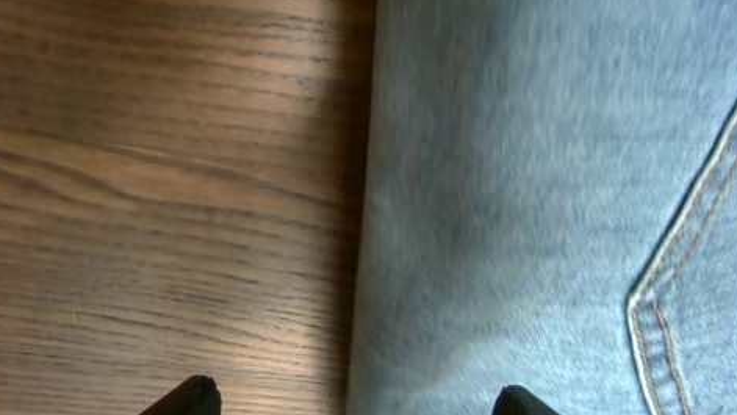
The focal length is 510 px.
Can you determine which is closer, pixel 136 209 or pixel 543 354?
pixel 136 209

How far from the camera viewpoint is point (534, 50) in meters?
0.145

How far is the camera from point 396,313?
0.570 ft

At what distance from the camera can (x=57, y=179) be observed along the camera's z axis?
0.145m

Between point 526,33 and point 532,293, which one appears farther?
point 532,293

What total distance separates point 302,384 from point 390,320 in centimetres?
4.4

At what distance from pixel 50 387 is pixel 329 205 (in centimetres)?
11.4

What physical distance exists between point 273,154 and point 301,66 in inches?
1.07

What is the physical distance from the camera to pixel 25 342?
16.1 centimetres

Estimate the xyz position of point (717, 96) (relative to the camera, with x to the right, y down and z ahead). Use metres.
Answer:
(0.110, -0.035, 0.162)

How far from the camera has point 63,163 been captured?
0.471ft

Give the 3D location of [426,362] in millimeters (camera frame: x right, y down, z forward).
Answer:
(21, 56, 182)

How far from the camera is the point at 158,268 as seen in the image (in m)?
0.160

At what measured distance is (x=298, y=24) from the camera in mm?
143

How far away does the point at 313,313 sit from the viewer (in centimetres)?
17.8

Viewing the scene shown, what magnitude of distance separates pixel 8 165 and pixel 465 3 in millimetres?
135

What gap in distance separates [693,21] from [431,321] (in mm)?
122

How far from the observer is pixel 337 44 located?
0.147m

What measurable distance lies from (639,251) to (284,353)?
131 millimetres

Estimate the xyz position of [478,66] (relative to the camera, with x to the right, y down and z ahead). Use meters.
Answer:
(0.031, -0.040, 0.145)
